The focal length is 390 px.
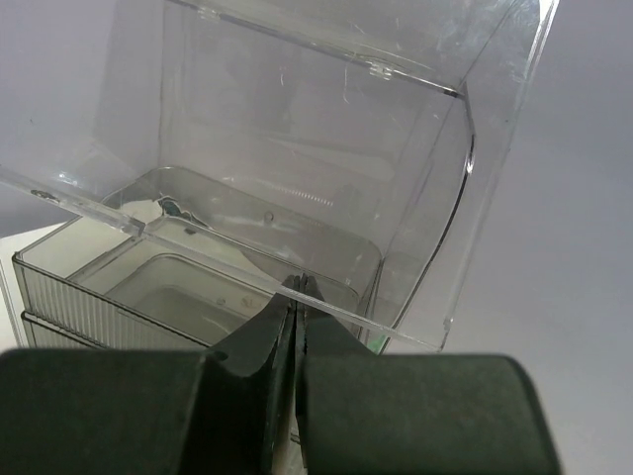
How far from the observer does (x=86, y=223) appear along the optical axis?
318 mm

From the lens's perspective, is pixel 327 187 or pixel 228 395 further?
pixel 327 187

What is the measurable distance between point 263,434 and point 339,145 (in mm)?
292

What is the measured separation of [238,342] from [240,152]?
0.301 meters

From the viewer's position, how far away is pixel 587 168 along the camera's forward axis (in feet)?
0.930

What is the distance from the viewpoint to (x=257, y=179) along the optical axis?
0.372 metres

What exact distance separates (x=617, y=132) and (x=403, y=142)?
0.147 m

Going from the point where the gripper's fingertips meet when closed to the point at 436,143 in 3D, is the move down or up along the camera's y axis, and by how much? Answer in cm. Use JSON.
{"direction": "up", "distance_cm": 9.5}

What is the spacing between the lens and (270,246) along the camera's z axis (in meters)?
0.406

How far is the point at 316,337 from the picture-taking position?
88 mm

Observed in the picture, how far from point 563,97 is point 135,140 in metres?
0.363

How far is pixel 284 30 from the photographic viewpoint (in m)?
0.295

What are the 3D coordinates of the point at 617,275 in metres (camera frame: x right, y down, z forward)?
(0.230, 0.025, 0.293)

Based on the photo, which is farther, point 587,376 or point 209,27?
point 587,376

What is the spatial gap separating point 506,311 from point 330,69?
0.263 meters

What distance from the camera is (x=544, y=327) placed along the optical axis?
34.0cm

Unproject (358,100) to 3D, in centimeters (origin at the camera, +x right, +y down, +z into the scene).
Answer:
(3.3, -11.2, 30.4)

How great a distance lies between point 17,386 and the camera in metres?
0.032

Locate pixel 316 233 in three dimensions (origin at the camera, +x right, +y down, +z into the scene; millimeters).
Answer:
(-1, -10, 383)

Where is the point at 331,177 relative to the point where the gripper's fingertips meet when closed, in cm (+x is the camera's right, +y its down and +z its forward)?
(2.0, -7.5, 19.7)

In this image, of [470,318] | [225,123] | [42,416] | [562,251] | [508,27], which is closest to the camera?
[42,416]

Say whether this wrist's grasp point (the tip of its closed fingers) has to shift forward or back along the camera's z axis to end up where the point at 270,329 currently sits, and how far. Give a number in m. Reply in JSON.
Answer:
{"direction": "back", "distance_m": 0.056}

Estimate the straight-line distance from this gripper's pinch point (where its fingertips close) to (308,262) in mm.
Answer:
252

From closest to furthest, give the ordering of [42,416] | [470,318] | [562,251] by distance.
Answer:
[42,416]
[562,251]
[470,318]

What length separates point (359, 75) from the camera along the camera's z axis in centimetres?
29.5

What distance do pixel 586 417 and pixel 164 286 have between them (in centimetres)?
43.3
